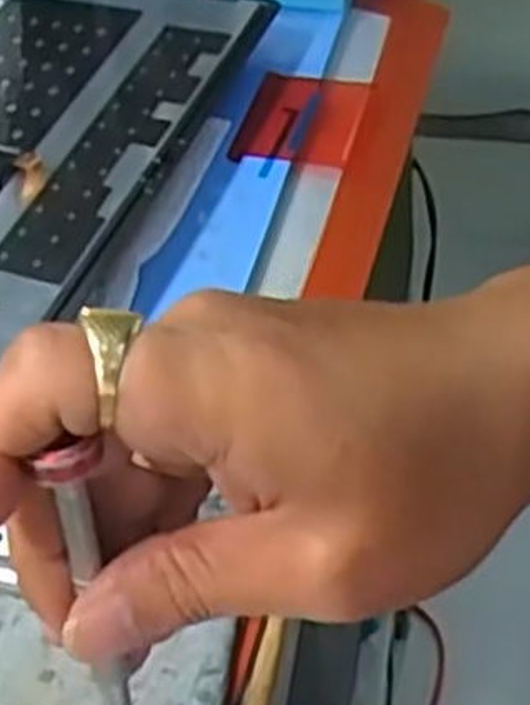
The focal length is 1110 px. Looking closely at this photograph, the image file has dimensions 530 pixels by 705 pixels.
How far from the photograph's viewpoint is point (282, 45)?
544 mm

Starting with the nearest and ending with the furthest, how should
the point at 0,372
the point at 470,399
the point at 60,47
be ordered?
the point at 0,372
the point at 470,399
the point at 60,47

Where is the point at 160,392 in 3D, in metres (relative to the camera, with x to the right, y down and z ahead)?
(-0.021, 0.008, 0.221)

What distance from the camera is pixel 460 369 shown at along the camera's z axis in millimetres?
249

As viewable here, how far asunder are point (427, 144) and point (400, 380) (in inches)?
58.50

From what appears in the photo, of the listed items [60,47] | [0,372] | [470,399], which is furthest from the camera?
[60,47]

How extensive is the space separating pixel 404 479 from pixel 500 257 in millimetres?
1289

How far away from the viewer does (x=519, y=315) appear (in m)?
0.269

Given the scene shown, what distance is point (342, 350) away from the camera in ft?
0.782

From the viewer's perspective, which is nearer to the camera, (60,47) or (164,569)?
(164,569)

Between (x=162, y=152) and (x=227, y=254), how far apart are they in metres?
0.048

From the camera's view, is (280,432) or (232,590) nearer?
(280,432)

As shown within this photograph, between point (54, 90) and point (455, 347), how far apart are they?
270 mm

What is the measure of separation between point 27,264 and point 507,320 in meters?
0.193

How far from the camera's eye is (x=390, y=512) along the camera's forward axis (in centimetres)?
23.6

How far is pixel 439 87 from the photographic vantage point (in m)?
1.689

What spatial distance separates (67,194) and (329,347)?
212 millimetres

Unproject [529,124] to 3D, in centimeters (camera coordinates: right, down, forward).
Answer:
(40.0, -34.6, 166.9)

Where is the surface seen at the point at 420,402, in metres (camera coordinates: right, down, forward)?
(0.033, 0.010, 0.238)

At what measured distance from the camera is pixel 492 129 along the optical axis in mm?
1681

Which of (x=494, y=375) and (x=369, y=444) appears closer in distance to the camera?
(x=369, y=444)

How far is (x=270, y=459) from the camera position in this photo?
0.227 metres

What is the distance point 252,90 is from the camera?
1.622 feet
